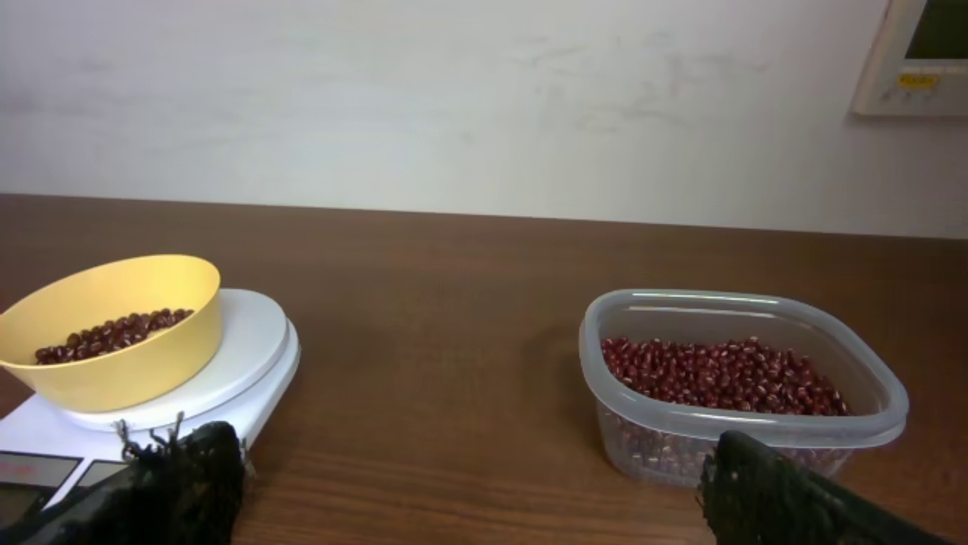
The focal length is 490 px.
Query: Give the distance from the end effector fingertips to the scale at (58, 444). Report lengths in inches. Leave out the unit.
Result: 12.2
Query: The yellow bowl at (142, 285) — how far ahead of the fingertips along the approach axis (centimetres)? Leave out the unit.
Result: 23.8
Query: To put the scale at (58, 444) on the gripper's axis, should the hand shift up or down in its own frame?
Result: down
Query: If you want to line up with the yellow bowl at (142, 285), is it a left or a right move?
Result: left
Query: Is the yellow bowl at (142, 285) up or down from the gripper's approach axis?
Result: down
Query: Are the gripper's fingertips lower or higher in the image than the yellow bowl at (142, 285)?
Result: lower
